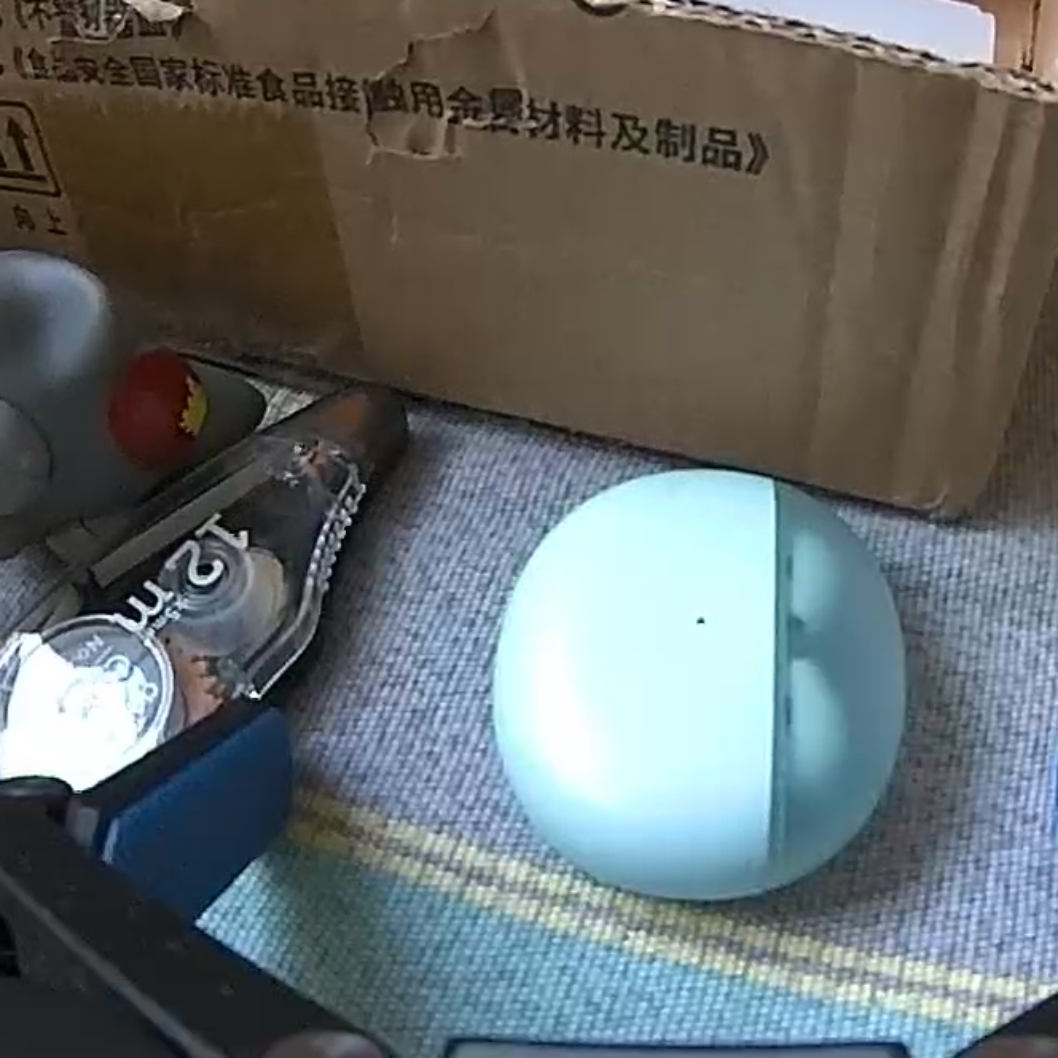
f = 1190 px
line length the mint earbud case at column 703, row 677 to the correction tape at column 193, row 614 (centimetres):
7
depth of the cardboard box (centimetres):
15
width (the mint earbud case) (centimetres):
5
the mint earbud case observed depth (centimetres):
13
